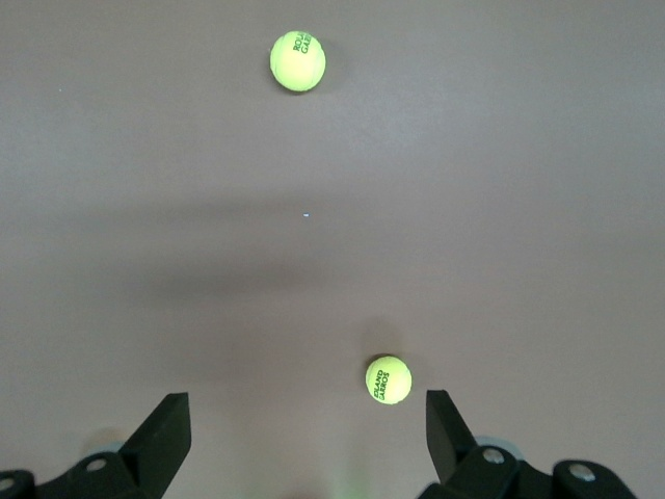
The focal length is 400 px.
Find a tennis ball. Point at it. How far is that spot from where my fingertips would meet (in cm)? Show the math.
Where the fingertips would meet: pixel (308, 397), depth: about 16.4 cm
Tennis ball: pixel (296, 54), depth: about 47.5 cm
Forward = object depth - fingertip depth = 47.5 - 16.4 = 31.1 cm
Right of the fingertips: about -3.5 cm
Down from the fingertips: about -29.3 cm
Distance = sqrt(forward^2 + right^2 + down^2) = sqrt(31.1^2 + (-3.5)^2 + (-29.3)^2) = 42.9 cm
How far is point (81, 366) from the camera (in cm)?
62.6
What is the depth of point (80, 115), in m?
0.538
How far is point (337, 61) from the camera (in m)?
0.530
